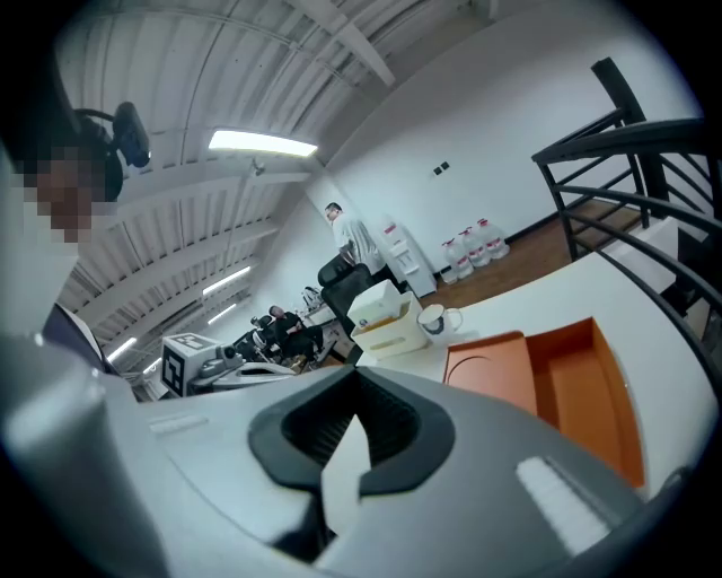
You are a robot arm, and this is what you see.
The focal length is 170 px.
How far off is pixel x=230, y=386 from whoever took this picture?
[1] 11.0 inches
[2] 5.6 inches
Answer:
2
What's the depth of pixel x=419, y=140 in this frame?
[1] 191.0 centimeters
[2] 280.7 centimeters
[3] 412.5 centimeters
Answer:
1
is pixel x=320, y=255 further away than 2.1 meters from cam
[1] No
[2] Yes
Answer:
2
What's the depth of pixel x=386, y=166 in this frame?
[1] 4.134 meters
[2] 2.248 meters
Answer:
2
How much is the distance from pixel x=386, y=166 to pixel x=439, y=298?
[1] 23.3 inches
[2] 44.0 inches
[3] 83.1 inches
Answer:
3
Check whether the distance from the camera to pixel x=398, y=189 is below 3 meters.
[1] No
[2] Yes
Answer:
2
